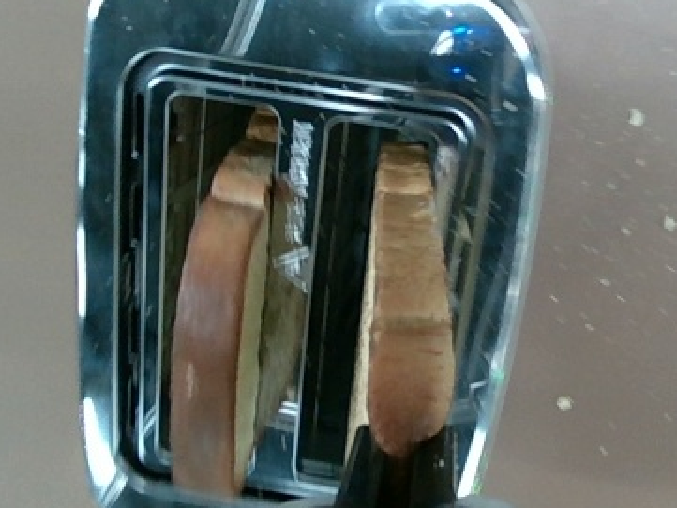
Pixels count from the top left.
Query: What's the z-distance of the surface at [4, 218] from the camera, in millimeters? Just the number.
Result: 481
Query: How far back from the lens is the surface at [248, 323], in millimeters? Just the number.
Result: 220
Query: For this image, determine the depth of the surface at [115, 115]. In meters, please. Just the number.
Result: 0.241
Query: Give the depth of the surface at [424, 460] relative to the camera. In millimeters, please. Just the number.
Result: 145
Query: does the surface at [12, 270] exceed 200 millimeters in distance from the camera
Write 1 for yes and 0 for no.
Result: 1
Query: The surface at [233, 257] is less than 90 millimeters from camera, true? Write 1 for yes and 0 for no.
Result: 0
